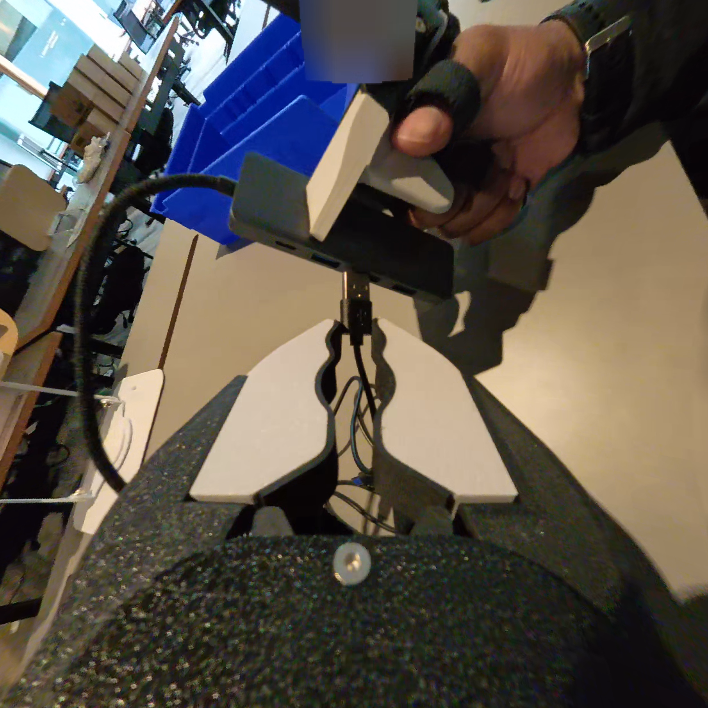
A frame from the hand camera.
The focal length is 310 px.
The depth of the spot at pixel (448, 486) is 2.6 in.
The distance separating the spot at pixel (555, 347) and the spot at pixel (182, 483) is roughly 8.0 in.
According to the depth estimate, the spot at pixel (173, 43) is 90.0 in from the camera.
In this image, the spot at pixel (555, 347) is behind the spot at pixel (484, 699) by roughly 6.0 in.
